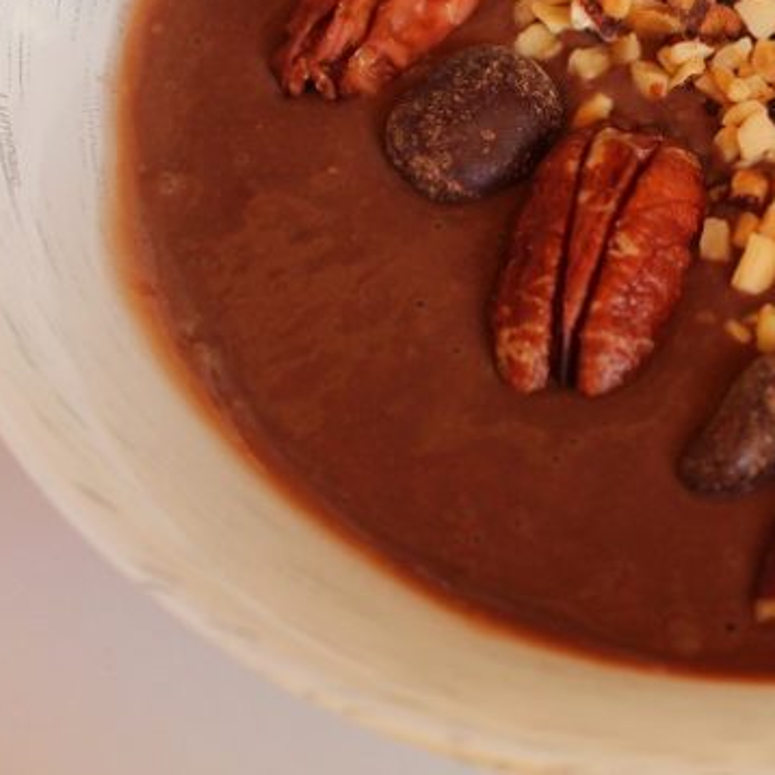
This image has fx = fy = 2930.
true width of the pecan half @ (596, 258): 0.02 metres
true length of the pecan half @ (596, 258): 0.03 metres
